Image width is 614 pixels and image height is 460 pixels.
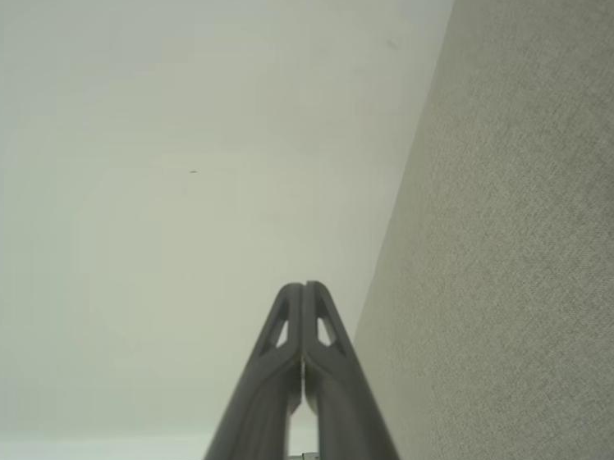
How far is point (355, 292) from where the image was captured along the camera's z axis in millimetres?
680

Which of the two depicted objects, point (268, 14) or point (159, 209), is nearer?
point (268, 14)

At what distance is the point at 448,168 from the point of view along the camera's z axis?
11.97 inches

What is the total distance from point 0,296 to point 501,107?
2.425 feet

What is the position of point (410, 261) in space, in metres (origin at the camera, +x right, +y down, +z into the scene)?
(0.098, 0.030, 0.376)

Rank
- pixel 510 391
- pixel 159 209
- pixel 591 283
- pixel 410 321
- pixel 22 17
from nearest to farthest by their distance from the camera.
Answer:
1. pixel 591 283
2. pixel 510 391
3. pixel 410 321
4. pixel 22 17
5. pixel 159 209

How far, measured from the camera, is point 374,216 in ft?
1.98

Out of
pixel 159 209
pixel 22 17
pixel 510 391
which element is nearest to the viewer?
pixel 510 391

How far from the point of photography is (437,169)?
1.070ft

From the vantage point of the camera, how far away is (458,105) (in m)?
0.29

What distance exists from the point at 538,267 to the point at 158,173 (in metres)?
0.49

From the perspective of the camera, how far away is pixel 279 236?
0.62 metres

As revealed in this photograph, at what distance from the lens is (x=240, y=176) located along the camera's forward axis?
564 mm

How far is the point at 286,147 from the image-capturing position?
54.1 cm

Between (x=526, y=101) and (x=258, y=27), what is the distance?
1.114 feet

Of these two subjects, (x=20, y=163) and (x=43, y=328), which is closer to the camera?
(x=20, y=163)

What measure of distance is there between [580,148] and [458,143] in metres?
0.12

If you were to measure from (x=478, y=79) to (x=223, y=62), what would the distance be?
1.029ft

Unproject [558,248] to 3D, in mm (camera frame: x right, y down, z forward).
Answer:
(114, 8, 176)

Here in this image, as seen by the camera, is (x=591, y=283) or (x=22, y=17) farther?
(x=22, y=17)

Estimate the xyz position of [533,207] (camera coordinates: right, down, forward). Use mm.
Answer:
(112, -11, 195)

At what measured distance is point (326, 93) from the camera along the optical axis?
50.3 centimetres

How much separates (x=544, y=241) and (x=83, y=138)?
534 millimetres
